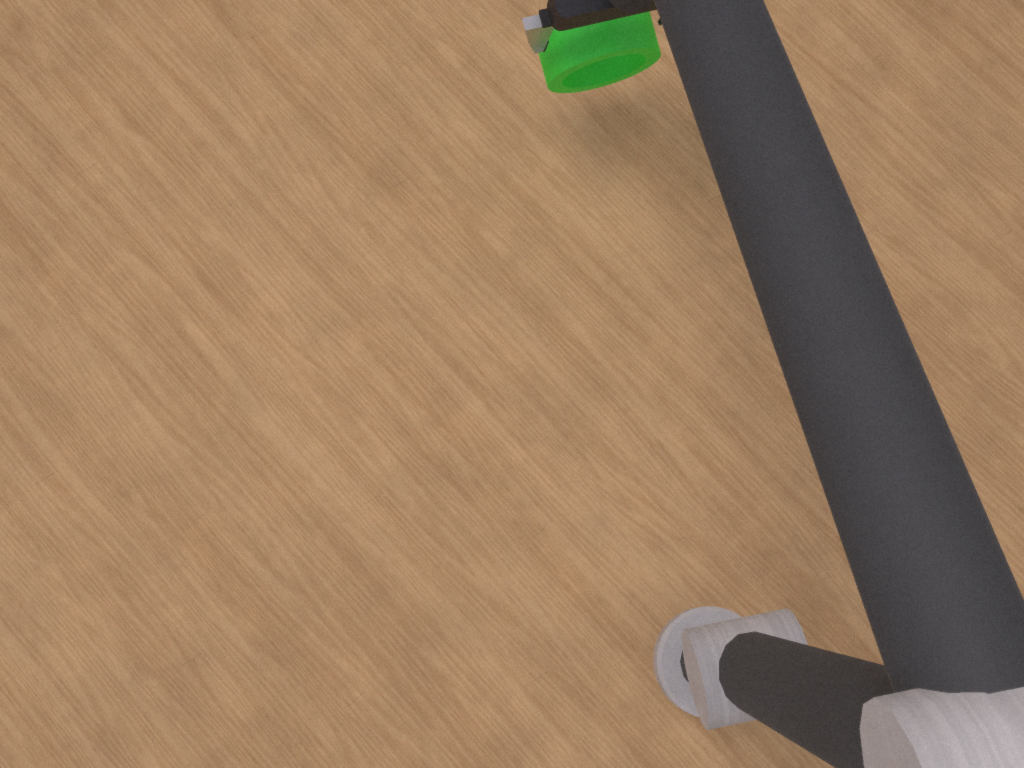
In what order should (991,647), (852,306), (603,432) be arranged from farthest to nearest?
(603,432) → (852,306) → (991,647)

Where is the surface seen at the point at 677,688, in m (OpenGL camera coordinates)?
(0.149, -0.274, -0.984)

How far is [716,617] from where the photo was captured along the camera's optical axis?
39.25 inches

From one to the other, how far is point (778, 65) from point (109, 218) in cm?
77.6

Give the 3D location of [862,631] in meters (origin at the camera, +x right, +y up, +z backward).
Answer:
(0.330, -0.233, -1.028)

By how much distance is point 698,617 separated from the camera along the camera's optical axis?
39.25 inches

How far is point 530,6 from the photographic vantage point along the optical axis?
3.845 ft

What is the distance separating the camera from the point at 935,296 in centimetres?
109.9

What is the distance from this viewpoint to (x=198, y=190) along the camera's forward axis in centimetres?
112.8

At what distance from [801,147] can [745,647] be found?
1.217ft

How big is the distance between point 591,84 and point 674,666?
533mm

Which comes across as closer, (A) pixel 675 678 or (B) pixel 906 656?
(B) pixel 906 656

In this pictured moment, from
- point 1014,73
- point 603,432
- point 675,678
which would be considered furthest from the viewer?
point 1014,73

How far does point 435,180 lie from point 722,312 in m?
0.32

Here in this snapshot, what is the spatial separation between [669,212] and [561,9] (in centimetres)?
34.4

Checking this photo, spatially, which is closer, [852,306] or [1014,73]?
[852,306]

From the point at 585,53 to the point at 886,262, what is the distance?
1.333 ft

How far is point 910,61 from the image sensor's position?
45.49 inches

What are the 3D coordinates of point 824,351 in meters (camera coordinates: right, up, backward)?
(0.138, 0.014, -0.481)

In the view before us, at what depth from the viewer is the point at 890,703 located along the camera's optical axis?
0.40 m

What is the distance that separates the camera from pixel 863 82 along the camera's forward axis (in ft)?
3.77

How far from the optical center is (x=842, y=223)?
1.695 feet
